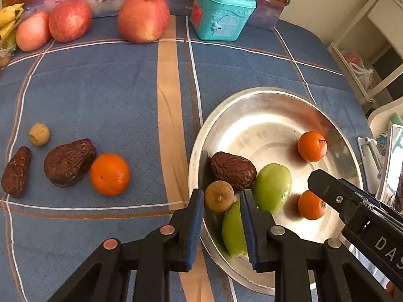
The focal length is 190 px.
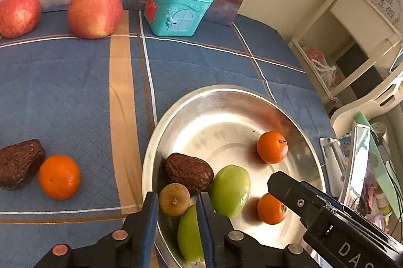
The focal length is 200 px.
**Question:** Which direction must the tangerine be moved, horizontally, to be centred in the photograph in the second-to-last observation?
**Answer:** right

